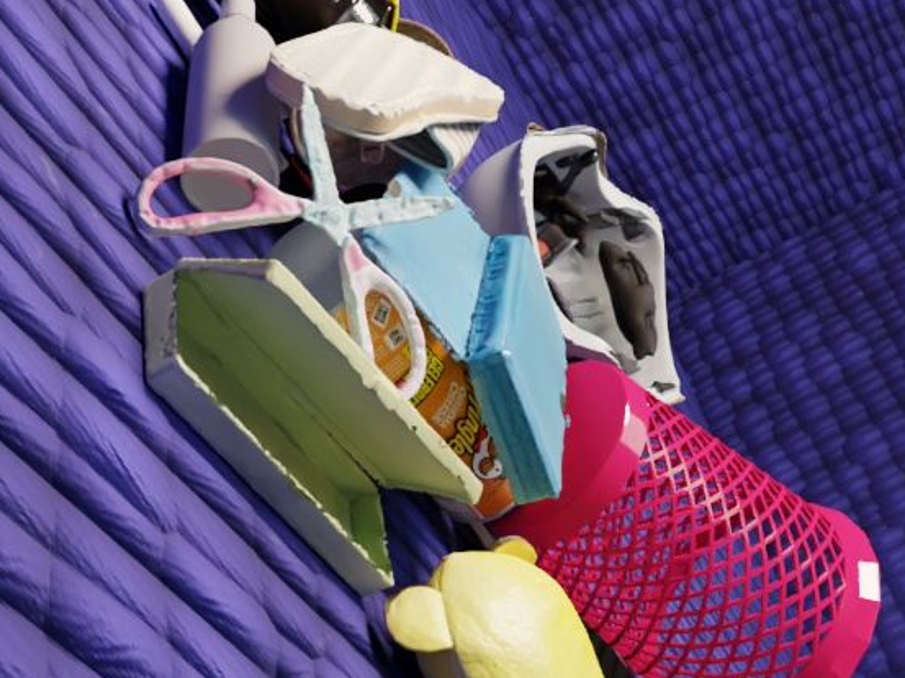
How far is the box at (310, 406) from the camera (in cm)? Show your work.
Edge pixels: (144, 324), (393, 576)
Actual size parallel to the image plane ~ 16.5 cm
Size in the image = sqrt((393 - 144)**2 + (576 - 324)**2) = 354 px
Focal length ~ 1500 px
Distance from the camera = focal length * actual size / size in the image = 1500 * 16.5 / 354 = 69.9 cm
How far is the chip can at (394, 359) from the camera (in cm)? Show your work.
Edge pixels: (305, 224), (507, 510)
Actual size parallel to the image plane ~ 20.2 cm
Size in the image = sqrt((507 - 305)**2 + (510 - 224)**2) = 350 px
Distance from the camera = focal length * actual size / size in the image = 1500 * 20.2 / 350 = 86.6 cm
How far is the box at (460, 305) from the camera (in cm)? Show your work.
Edge pixels: (394, 176), (562, 458)
Actual size parallel to the image plane ~ 19.0 cm
Size in the image = sqrt((562 - 394)**2 + (458 - 176)**2) = 328 px
Distance from the camera = focal length * actual size / size in the image = 1500 * 19.0 / 328 = 86.9 cm
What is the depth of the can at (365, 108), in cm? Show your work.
Edge pixels: (267, 85), (492, 85)
Actual size parallel to the image plane ~ 16.0 cm
Size in the image = 492 - 267 = 225 px
Distance from the camera = focal length * actual size / size in the image = 1500 * 16.0 / 225 = 106.7 cm
